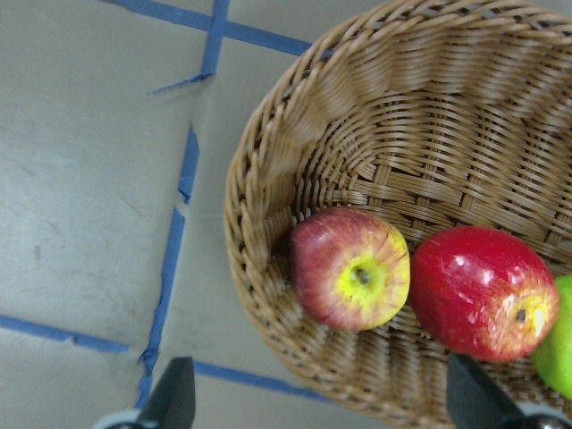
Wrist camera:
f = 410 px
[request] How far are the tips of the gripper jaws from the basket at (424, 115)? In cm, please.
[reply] 18.3
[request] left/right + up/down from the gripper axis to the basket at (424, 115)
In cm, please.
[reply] 7.7 to the right and 11.3 up
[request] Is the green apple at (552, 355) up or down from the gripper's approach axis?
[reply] down
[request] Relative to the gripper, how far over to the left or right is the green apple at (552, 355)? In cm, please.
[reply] 14.6 to the right
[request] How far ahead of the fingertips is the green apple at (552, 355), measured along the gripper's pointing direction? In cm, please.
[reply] 8.3
